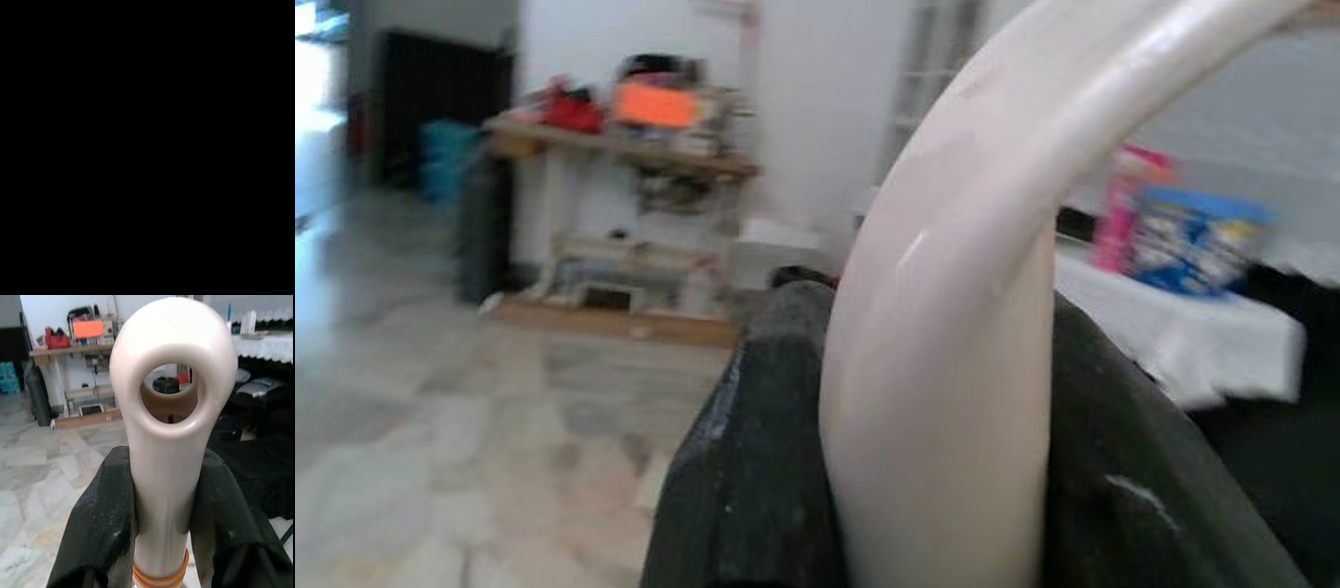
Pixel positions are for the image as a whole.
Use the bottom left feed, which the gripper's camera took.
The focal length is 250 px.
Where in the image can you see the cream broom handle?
[169,477]

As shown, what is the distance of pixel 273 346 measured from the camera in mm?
1191

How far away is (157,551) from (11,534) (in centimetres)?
119.3

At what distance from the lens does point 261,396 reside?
1.225 metres

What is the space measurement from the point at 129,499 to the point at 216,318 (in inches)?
2.39

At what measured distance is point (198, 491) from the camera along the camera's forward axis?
7.5 centimetres

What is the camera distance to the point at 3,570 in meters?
0.910

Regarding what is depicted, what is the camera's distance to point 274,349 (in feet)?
3.905

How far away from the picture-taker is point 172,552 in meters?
0.091

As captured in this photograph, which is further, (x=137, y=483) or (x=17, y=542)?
(x=17, y=542)

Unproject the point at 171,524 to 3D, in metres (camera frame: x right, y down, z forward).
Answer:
(0.008, 0.027, 0.080)

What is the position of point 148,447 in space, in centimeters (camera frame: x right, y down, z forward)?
(0.0, 0.1, 6.3)

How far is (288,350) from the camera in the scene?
1.126m

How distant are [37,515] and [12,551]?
7.83 inches

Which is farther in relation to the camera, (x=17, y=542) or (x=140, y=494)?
(x=17, y=542)

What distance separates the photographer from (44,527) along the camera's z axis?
108.7 cm

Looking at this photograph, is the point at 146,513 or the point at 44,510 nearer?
the point at 146,513

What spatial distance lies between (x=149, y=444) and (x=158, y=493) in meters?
0.016
